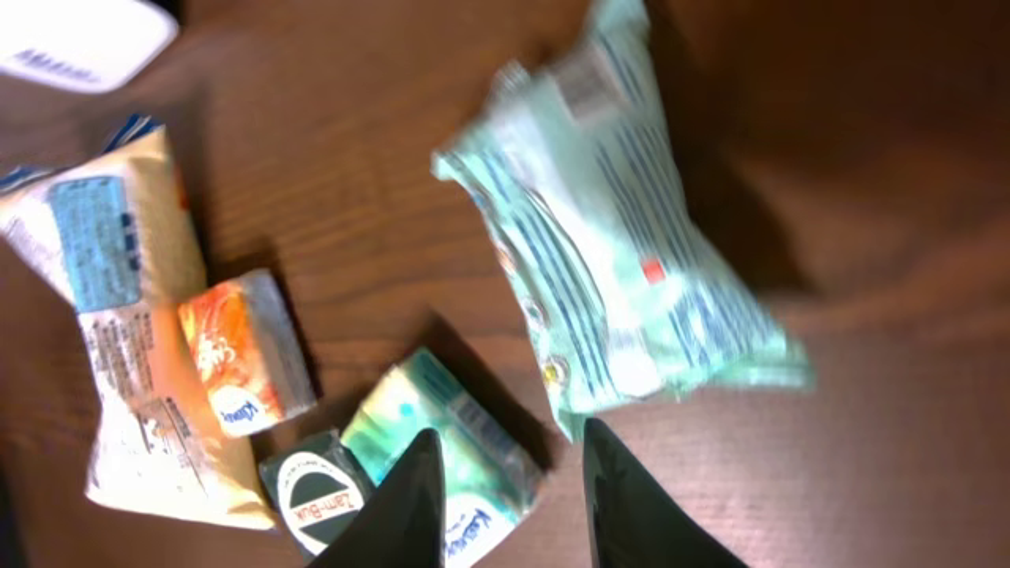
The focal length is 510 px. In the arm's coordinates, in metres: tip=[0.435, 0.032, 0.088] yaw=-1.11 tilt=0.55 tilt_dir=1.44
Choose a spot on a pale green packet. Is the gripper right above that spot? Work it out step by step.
Pale green packet: at (650, 324)
Where the gripper would land: (595, 379)
Error right in the picture ≈ 0.015 m
Error up in the picture ≈ 0.018 m
Picture right, in the arm's axes = (cos(yaw), sin(yaw)) = (cos(-1.11), sin(-1.11)) = (0.445, -0.896)
Picture up, in the arm's axes = (-sin(yaw), cos(yaw)) = (0.896, 0.445)
Move = error right × picture right + error up × picture up = 0.015 × (0.445, -0.896) + 0.018 × (0.896, 0.445) = (0.023, -0.005) m
Target = tip + move = (0.435, 0.032) + (0.023, -0.005) = (0.458, 0.027) m
Length of the move = √(0.023² + (-0.005)²) = 0.024 m
Lined up (within 0.02 m)? 0.024 ≥ 0.02, so no
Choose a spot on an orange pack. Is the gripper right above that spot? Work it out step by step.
Orange pack: at (237, 322)
Where the gripper would land: (595, 379)
Error right in the picture ≈ -0.172 m
Error up in the picture ≈ -0.003 m
Picture right, in the arm's axes = (cos(yaw), sin(yaw)) = (cos(-1.11), sin(-1.11)) = (0.445, -0.896)
Picture up, in the arm's axes = (-sin(yaw), cos(yaw)) = (0.896, 0.445)
Move = error right × picture right + error up × picture up = -0.172 × (0.445, -0.896) + (-0.003) × (0.896, 0.445) = (-0.079, 0.153) m
Target = tip + move = (0.435, 0.032) + (-0.079, 0.153) = (0.356, 0.185) m
Length of the move = √((-0.079)² + 0.153²) = 0.172 m
Lined up (within 0.02 m)? 0.172 ≥ 0.02, so no
